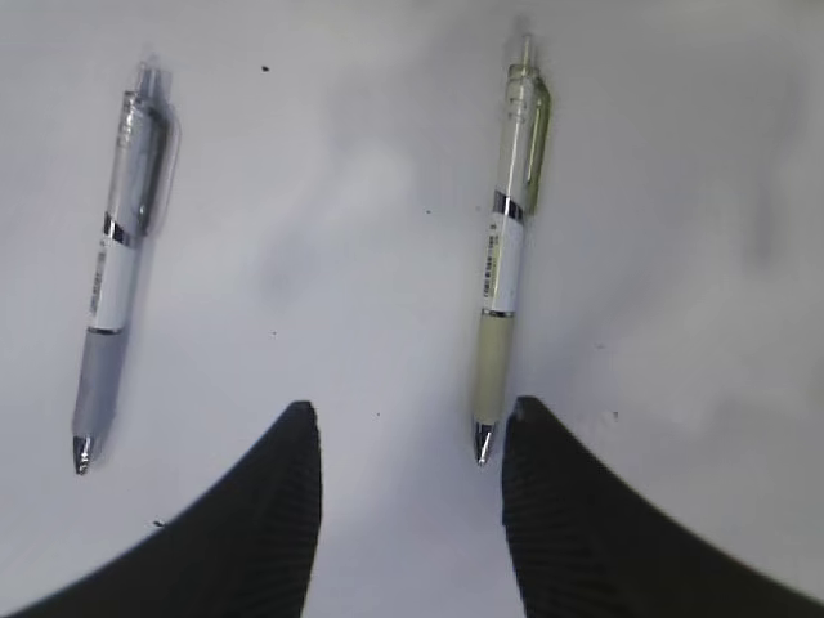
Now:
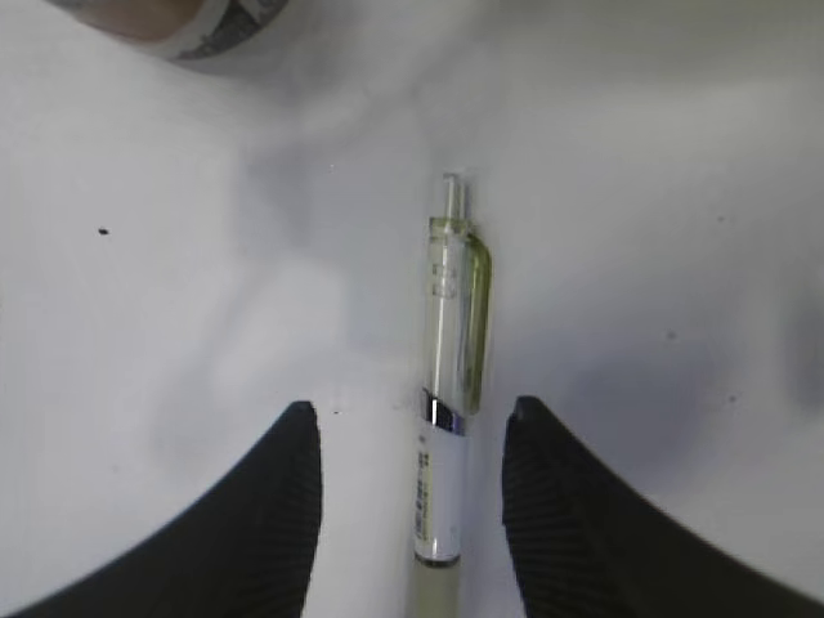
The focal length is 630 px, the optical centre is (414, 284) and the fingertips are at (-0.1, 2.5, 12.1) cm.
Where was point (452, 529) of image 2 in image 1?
[511, 292]
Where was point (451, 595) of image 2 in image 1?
[506, 340]
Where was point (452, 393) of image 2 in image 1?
[518, 193]
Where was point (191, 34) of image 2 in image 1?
out of view
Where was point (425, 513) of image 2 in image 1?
[492, 278]
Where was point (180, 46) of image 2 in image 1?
out of view
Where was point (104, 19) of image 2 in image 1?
out of view
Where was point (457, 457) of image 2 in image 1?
[518, 241]
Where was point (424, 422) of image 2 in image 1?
[496, 214]
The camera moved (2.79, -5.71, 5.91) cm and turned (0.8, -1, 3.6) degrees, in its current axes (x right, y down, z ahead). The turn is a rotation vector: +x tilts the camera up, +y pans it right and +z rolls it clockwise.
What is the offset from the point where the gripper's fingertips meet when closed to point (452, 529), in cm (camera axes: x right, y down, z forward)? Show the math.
Match in image 1: (511, 292)
Lens distortion: small
Corrected for the turn = (511, 292) rotated by (-0.8, 1, -3.6) degrees = (523, 294)
Shift in y = 294 - 529 = -235 px
Pixels from centre = 294 - 284 = 10 px
Depth = (focal length · move down - pixels from centre · move ahead) / shift = (630 · (-5.71) - 10 · 5.91) / (-235) = (-3597.3 - 59.1) / (-235) = -3656.4 / (-235) = 15.6 cm
Right of the camera = (x - centre x) · depth / focal length = (452 - 414) · 15.6 / 630 = 0.9 cm
Down from the camera = (y - centre y) · depth / focal length = (529 - 284) · 15.6 / 630 = 6.1 cm
Offset = (right, down, depth) - fingertips = (0.9, 6.1, 15.6) - (-0.1, 2.5, 12.1) = (1.0, 3.6, 3.5) cm
Between the fingers? no
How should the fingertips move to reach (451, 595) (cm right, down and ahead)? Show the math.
Match in image 1: (506, 340)
Lens distortion: small
Corrected for the turn = (506, 340) rotated by (-0.8, 1, -3.6) degrees = (521, 343)
Shift in y = 343 - 595 = -252 px
Pixels from centre = 343 - 284 = 59 px
Depth = (focal length · move down - pixels from centre · move ahead) / shift = (630 · (-5.71) - 59 · 5.91) / (-252) = (-3597.3 - 348.69) / (-252) = -3945.99 / (-252) = 15.7 cm
Right of the camera = (x - centre x) · depth / focal length = (451 - 414) · 15.7 / 630 = 0.9 cm
Down from the camera = (y - centre y) · depth / focal length = (595 - 284) · 15.7 / 630 = 7.8 cm
Offset = (right, down, depth) - fingertips = (0.9, 7.8, 15.7) - (-0.1, 2.5, 12.1) = (1.0, 5.3, 3.6) cm
Between the fingers? no
